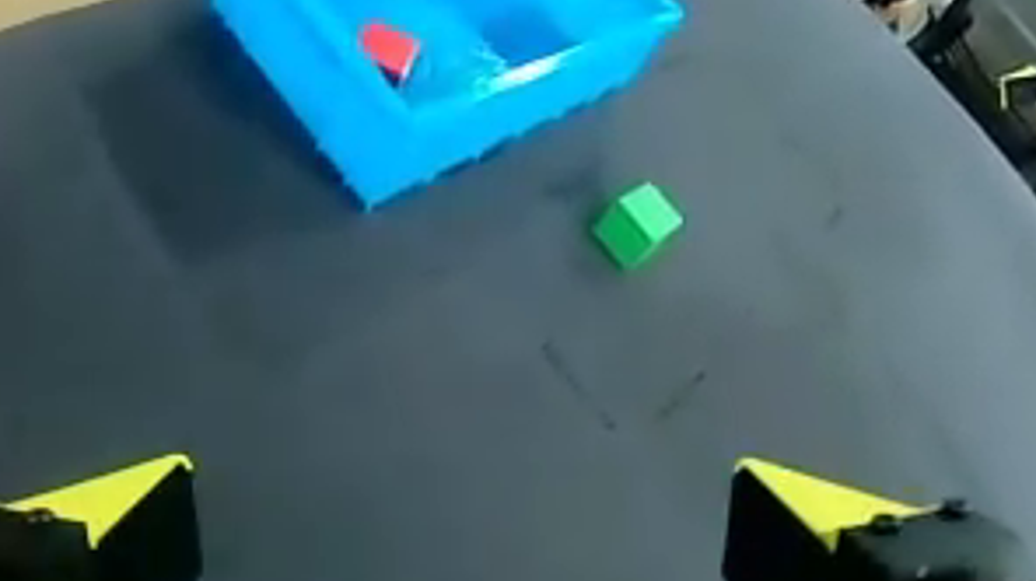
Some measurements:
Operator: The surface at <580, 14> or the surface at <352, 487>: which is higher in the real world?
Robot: The surface at <580, 14>
